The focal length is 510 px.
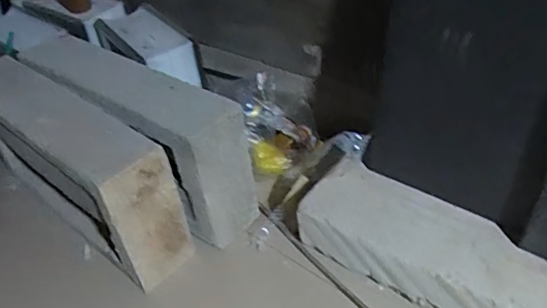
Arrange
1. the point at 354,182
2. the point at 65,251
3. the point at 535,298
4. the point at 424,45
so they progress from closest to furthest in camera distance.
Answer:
1. the point at 535,298
2. the point at 424,45
3. the point at 354,182
4. the point at 65,251

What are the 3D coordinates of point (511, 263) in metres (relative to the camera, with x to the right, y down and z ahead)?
(0.246, 0.113, 0.523)

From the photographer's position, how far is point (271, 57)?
0.787 m

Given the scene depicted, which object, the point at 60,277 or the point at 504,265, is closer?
the point at 504,265

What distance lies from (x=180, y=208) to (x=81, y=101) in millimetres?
193

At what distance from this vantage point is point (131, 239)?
22.21 inches

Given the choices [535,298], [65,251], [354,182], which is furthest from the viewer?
[65,251]

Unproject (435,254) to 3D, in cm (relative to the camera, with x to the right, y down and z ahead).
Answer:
(17.1, 10.7, 53.3)

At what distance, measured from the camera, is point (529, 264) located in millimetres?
520

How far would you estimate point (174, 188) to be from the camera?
1.934 feet

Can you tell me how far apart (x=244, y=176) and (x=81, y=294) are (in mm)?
274

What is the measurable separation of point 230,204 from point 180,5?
42.5 cm

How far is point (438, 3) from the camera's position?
50.5 centimetres

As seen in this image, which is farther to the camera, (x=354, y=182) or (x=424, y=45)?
(x=354, y=182)

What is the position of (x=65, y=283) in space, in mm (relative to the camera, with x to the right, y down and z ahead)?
(-281, 175, 676)

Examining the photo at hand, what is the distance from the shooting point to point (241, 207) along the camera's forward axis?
66.7 cm

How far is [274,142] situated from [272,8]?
0.600ft

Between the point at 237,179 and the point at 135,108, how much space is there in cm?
15.0

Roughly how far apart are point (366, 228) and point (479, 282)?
0.129m

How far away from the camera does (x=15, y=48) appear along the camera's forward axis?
75.5 centimetres

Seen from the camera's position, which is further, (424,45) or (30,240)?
(30,240)

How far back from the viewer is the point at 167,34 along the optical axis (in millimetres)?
755

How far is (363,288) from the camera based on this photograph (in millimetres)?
609
